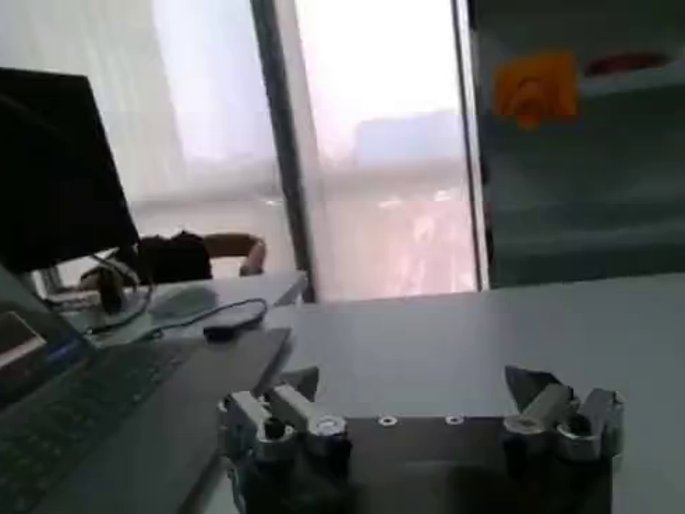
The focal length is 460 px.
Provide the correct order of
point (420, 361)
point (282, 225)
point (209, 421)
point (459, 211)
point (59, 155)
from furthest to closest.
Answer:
point (282, 225), point (459, 211), point (59, 155), point (420, 361), point (209, 421)

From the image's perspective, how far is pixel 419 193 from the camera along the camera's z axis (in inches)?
67.85

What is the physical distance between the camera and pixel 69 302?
0.877m

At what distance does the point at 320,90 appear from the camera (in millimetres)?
1739

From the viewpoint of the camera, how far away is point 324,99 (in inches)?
68.60

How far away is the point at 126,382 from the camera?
483mm

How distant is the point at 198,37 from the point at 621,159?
62.01 inches

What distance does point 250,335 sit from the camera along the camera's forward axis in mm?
558

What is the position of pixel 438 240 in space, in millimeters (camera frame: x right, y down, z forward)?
(372, -61, 1745)

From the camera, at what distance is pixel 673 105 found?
127.2 centimetres

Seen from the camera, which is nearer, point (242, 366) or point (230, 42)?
point (242, 366)

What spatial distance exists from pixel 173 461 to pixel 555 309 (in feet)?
1.358

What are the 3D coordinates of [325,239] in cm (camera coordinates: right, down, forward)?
(-6.3, -7.0, 187.4)

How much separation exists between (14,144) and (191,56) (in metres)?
1.215

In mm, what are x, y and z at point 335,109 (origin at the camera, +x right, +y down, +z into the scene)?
(-22, -551, 1739)

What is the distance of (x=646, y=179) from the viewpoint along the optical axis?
1337 millimetres

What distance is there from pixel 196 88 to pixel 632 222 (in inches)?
63.66

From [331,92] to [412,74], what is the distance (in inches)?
12.16

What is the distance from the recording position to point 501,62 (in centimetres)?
138.9

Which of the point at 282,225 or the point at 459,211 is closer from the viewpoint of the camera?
the point at 459,211

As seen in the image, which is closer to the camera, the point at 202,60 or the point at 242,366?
the point at 242,366

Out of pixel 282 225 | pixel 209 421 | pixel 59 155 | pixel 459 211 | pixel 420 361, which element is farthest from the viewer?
pixel 282 225

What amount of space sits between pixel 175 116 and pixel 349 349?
169.7 centimetres
